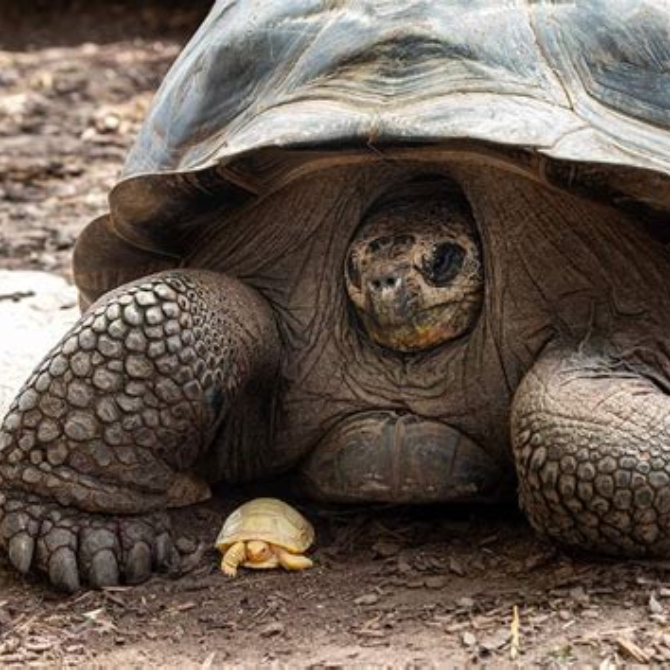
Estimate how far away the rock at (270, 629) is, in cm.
316.2
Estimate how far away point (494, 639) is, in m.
2.96
